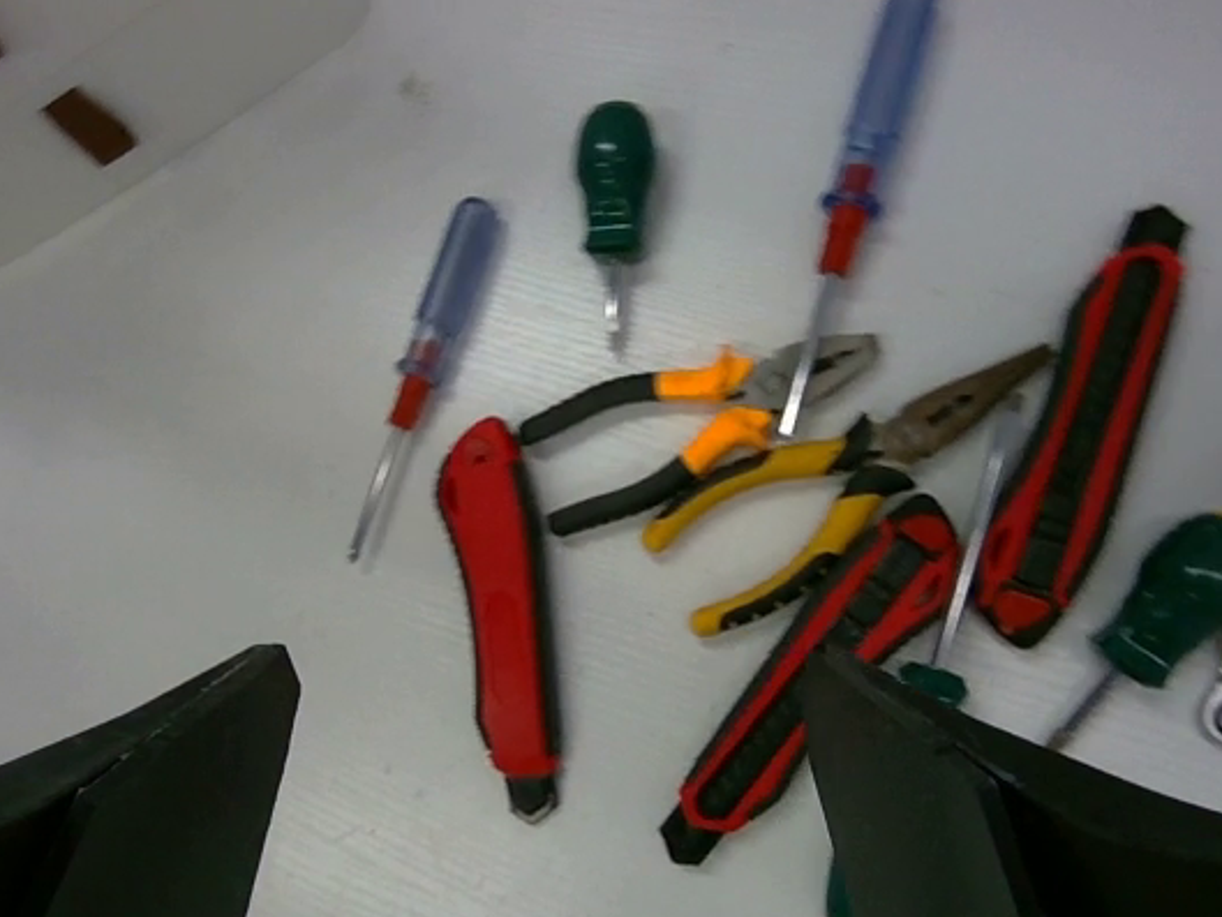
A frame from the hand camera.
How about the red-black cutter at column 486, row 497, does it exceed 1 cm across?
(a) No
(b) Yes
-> b
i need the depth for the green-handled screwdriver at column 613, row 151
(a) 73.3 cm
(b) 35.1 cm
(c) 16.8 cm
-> b
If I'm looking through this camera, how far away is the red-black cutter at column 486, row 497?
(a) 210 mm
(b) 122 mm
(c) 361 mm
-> c
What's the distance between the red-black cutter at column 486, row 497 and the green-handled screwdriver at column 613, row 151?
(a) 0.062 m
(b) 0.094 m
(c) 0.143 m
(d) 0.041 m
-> c
